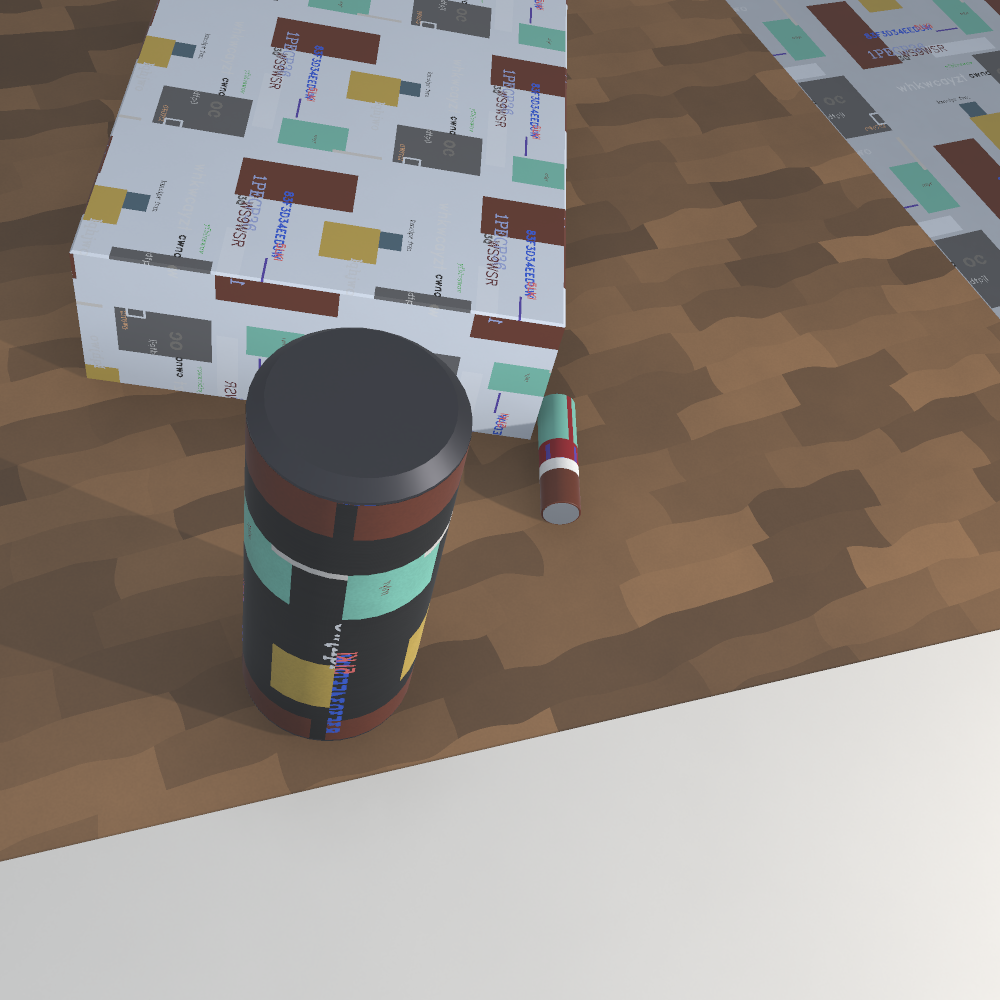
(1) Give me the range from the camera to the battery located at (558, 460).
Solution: 44.2 centimeters
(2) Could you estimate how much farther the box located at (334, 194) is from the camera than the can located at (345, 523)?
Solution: 14.9 centimeters
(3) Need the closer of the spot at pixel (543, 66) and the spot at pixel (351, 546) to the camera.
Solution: the spot at pixel (351, 546)
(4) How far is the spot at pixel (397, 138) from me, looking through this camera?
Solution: 45.4 centimeters
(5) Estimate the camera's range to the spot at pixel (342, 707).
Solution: 35.8 centimeters
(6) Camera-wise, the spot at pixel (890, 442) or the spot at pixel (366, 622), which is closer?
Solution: the spot at pixel (366, 622)
